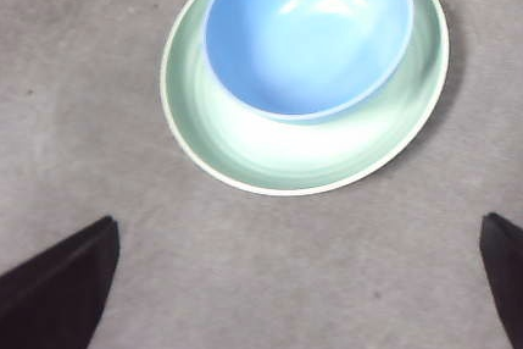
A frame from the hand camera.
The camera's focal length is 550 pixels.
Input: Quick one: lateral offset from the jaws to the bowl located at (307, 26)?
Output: right by 0.6 cm
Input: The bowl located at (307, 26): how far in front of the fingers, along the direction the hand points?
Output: 29.9 cm
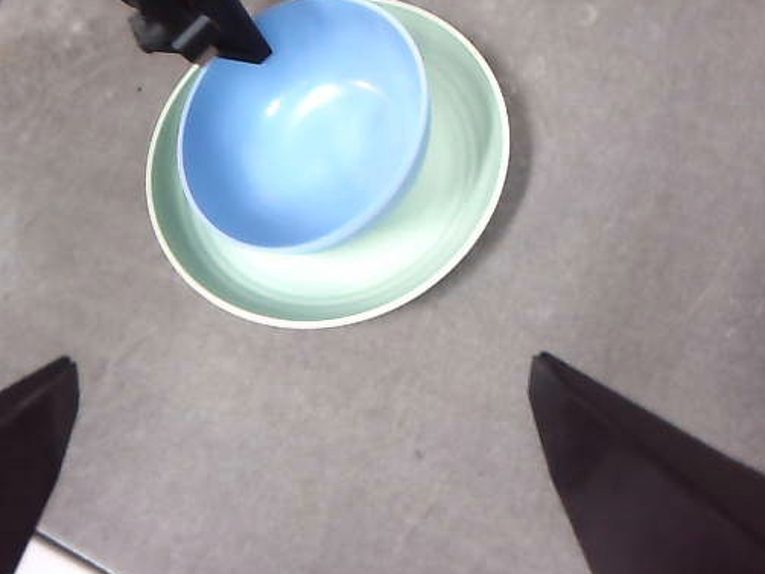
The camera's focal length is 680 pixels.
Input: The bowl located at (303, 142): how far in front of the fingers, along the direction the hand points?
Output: 27.7 cm
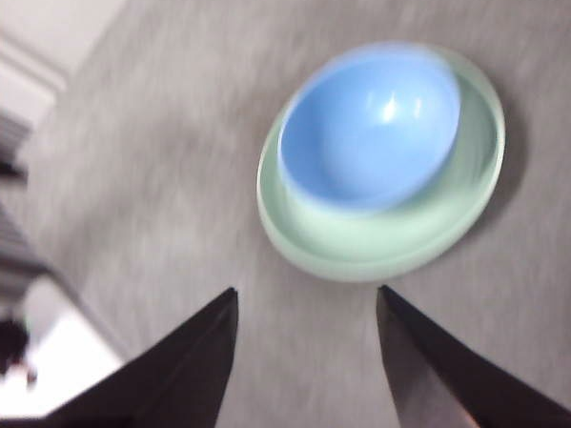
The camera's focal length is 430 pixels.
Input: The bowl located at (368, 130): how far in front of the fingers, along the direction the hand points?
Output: 25.9 cm
